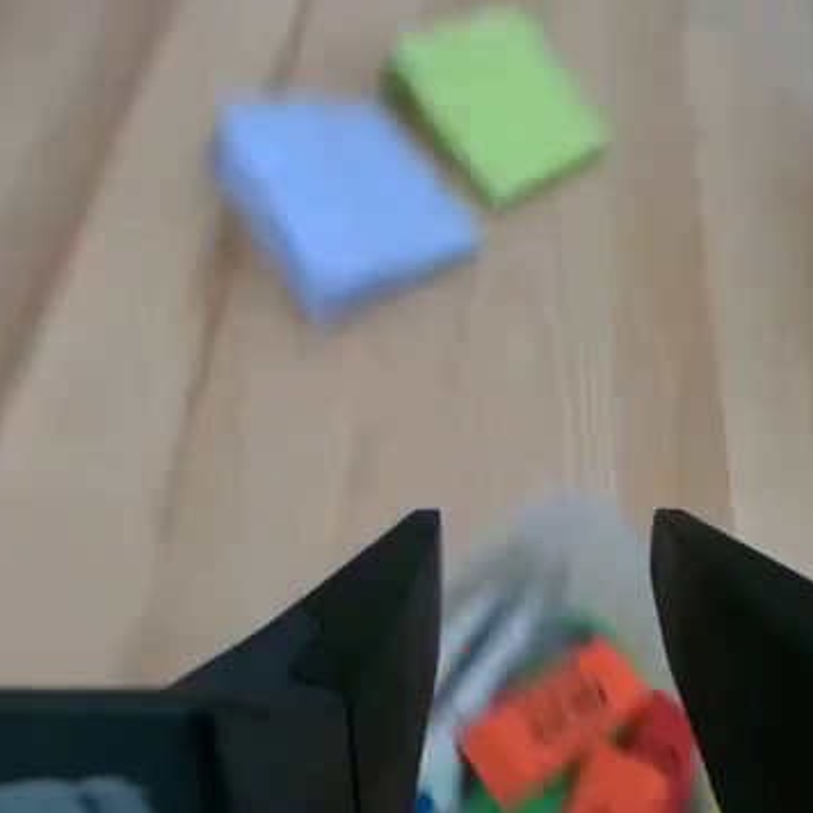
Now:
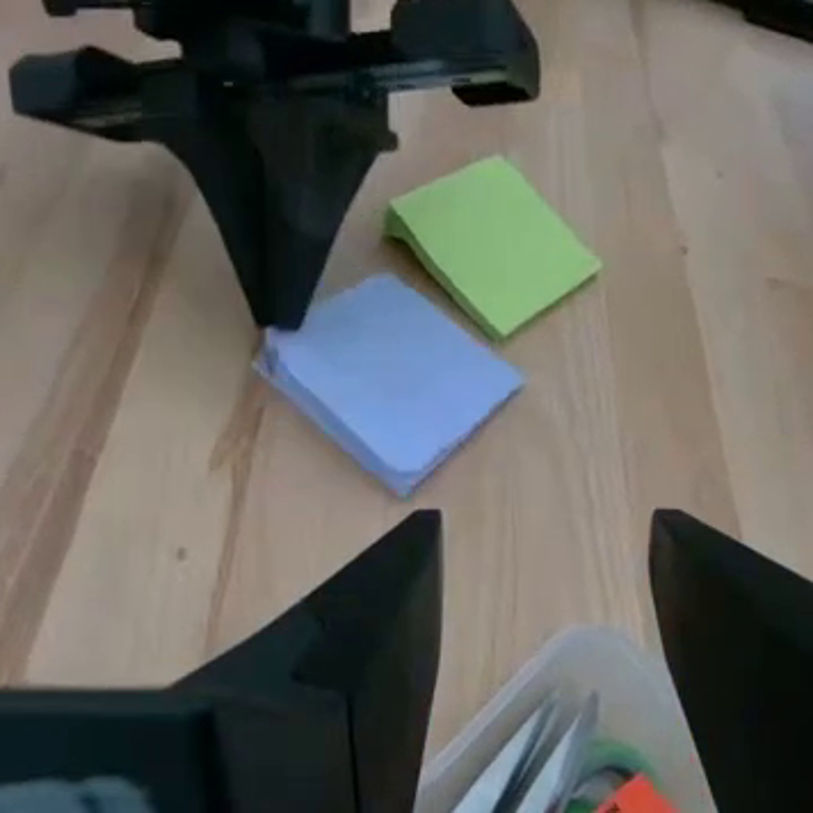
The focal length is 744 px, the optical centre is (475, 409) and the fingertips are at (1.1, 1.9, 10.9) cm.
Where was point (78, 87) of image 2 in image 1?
out of view
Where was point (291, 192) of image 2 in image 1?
out of view
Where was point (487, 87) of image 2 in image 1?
out of view
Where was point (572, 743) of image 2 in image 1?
[535, 610]
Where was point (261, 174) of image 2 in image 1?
out of view
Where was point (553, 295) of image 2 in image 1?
[554, 161]
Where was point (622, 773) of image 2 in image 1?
[584, 635]
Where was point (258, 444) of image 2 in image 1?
[230, 285]
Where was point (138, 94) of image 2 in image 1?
out of view
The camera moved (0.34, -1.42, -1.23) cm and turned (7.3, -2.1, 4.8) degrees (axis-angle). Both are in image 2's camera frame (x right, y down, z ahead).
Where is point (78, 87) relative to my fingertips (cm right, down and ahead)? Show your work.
Match in image 1: out of view, so can't triangulate
Depth by eye ≈ 24.9 cm
Right of the camera ≈ -13.4 cm
Down from the camera ≈ -10.9 cm
Offset = (right, down, depth) − fingertips = (-13.4, -10.9, 24.9) − (1.1, 1.9, 10.9) = (-14.5, -12.8, 14.0) cm
Between the fingers? no
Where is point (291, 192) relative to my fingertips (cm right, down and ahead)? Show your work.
Match in image 1: out of view, so can't triangulate
Depth by eye ≈ 24.4 cm
Right of the camera = (x − centre x) × depth ÷ focal length = (291 − 475) × 24.4 ÷ 744 = -6.0 cm
Down from the camera = (y − centre y) × depth ÷ focal length = (192 − 409) × 24.4 ÷ 744 = -7.1 cm
Offset = (right, down, depth) − fingertips = (-6.0, -7.1, 24.4) − (1.1, 1.9, 10.9) = (-7.1, -9.0, 13.5) cm
Between the fingers? no
